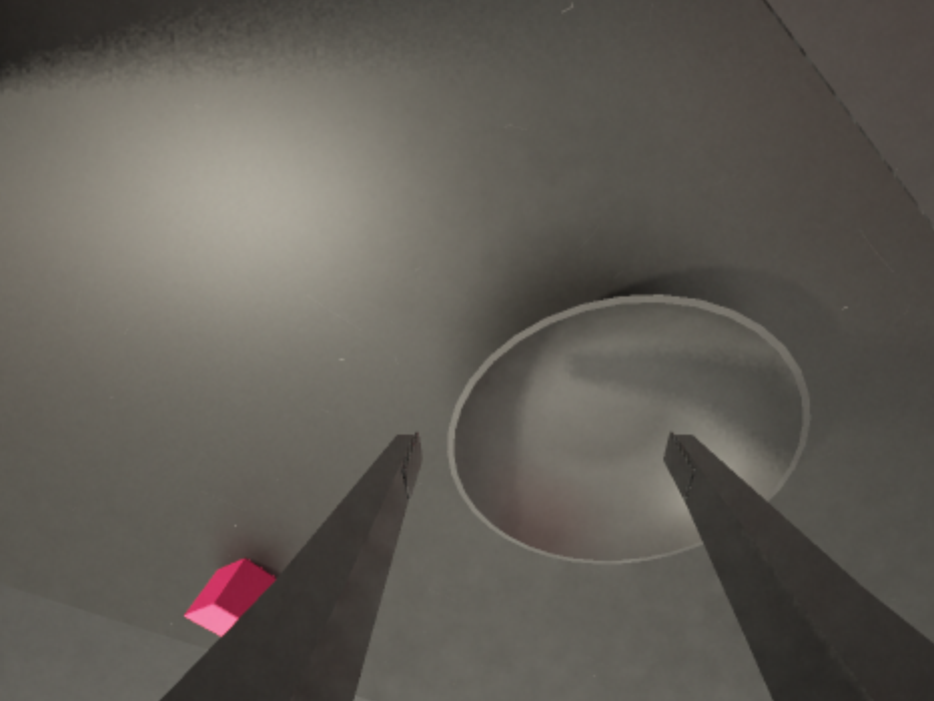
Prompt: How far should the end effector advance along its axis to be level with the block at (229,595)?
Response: 5.4 centimetres

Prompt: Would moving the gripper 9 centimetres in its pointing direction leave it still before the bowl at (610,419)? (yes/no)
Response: no

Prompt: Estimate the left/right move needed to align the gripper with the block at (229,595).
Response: left: 22.0 centimetres

